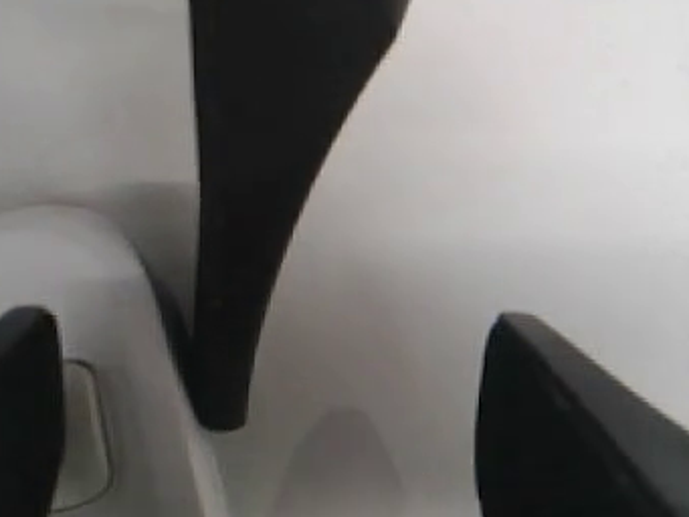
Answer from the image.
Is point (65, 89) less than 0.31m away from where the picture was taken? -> Yes.
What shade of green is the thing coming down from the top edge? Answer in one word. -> Black
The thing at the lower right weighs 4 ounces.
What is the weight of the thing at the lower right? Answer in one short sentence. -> It weighs 4 ounces.
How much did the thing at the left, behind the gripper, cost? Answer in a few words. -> Can't tell from the photo
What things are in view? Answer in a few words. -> Tapered gripper-like pieces, a rounded pale object, a plain surface
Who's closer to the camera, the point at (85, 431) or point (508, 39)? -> The point at (85, 431).
